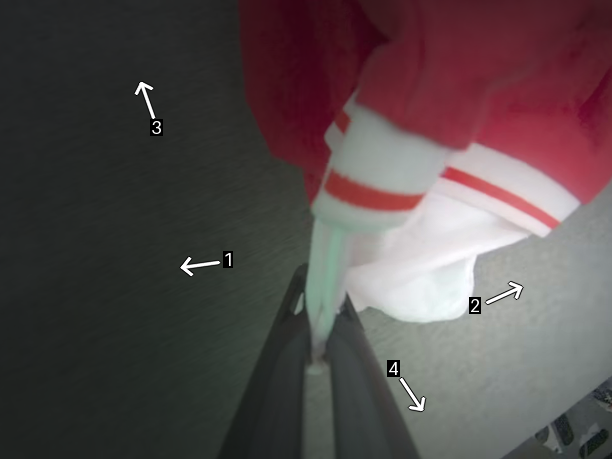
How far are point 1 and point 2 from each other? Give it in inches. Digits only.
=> 6.4
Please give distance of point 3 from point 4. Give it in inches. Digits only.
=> 7.7
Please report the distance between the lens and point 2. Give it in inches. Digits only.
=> 6.0
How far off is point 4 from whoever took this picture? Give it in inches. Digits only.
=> 5.9
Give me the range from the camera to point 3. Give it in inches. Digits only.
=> 5.1
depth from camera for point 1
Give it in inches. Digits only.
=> 5.1
